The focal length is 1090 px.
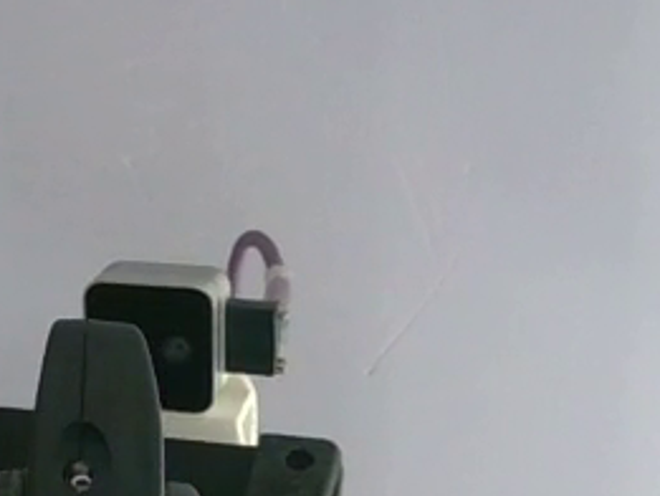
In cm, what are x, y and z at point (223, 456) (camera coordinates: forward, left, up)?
(30.4, 3.0, -5.9)

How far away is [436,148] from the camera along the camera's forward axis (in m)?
0.842

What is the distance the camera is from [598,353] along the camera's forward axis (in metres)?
0.863

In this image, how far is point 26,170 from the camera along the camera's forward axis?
32.16 inches

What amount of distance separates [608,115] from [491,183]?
0.303 ft

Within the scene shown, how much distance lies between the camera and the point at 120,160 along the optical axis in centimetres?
82.3

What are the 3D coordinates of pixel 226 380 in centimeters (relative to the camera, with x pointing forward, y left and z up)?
(34.1, 3.3, -4.2)

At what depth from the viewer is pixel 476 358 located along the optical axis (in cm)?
85.7

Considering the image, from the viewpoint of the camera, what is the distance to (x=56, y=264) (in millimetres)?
824

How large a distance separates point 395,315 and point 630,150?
202 millimetres

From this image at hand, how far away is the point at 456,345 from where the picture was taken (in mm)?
855

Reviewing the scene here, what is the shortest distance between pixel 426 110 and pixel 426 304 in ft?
0.469

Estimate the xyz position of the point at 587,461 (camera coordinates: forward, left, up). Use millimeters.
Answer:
(869, -189, -164)

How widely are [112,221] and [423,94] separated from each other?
246 millimetres

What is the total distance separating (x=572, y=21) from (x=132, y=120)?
1.053 ft

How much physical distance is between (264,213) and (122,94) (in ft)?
0.455

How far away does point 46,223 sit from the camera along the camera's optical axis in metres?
0.821

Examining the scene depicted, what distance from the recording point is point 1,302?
32.32 inches
